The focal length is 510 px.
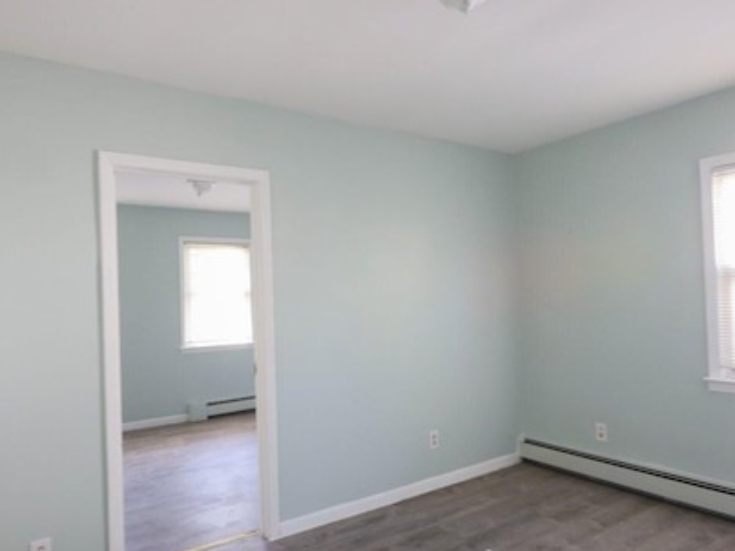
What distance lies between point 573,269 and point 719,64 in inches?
63.8

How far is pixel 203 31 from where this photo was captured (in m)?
2.27

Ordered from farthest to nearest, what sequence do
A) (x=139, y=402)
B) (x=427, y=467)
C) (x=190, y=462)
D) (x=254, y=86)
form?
(x=139, y=402)
(x=190, y=462)
(x=427, y=467)
(x=254, y=86)

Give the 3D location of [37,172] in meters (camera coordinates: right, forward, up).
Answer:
(-1.55, 2.43, 0.48)

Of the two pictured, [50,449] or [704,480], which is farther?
[704,480]

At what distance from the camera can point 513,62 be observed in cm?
263

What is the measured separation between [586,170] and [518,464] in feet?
7.87

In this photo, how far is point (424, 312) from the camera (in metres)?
3.73

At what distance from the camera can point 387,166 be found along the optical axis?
360cm

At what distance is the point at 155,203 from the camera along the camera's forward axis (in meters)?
5.95

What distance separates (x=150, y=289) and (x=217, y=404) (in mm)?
1613

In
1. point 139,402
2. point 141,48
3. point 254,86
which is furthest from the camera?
point 139,402

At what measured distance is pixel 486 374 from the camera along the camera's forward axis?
13.3 feet

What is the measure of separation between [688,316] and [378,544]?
240 cm

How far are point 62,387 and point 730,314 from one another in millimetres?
3745

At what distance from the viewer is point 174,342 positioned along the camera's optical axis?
6.09 meters

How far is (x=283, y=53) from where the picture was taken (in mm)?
2477

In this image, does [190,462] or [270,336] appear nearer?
[270,336]

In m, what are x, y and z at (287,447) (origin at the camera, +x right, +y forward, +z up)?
(-0.49, 3.08, -1.05)

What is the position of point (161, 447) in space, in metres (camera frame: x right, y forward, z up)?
(-2.02, 5.00, -1.70)

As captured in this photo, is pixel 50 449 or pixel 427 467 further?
pixel 427 467

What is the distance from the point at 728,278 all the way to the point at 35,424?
3.87 m

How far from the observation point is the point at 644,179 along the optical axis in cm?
345
